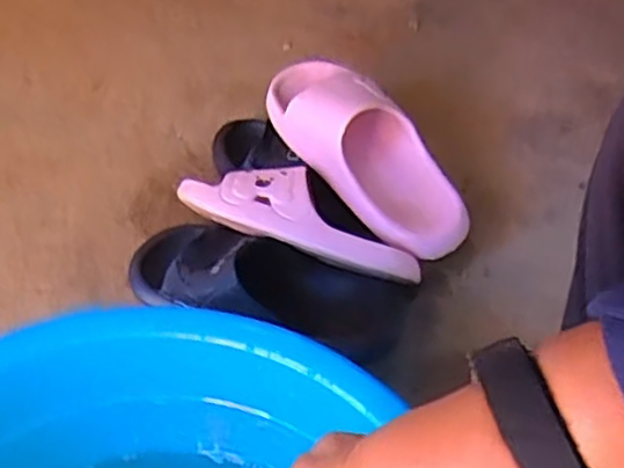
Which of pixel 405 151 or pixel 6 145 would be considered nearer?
pixel 405 151

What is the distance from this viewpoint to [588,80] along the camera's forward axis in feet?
3.043

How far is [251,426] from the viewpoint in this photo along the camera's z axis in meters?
0.568

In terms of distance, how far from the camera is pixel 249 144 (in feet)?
2.727

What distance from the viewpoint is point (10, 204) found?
0.828 meters

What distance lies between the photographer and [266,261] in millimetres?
694

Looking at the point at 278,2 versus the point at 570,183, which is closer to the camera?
the point at 570,183

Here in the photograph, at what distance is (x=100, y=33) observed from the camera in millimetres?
1011

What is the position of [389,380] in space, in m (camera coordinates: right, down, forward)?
(0.071, 0.133, 0.688)

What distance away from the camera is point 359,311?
2.325 feet

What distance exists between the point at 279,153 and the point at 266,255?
0.418ft

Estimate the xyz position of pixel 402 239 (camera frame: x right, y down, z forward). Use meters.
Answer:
(0.083, 0.005, 0.698)

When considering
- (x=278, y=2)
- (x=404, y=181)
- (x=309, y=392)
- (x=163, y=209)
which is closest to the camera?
(x=309, y=392)

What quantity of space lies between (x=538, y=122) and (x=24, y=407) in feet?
2.096

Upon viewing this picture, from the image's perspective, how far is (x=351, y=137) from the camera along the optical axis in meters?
0.697

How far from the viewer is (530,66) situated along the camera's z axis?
0.924 m

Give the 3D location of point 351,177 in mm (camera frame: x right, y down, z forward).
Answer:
(37, -52, 703)

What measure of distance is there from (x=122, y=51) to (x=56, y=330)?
562mm

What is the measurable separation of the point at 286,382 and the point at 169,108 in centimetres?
49.0

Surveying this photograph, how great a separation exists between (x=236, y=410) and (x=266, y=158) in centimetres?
30.2

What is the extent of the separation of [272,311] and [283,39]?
1.444 feet

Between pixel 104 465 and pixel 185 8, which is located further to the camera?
pixel 185 8

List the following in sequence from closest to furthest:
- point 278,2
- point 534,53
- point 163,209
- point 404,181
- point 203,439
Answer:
point 203,439, point 404,181, point 163,209, point 534,53, point 278,2
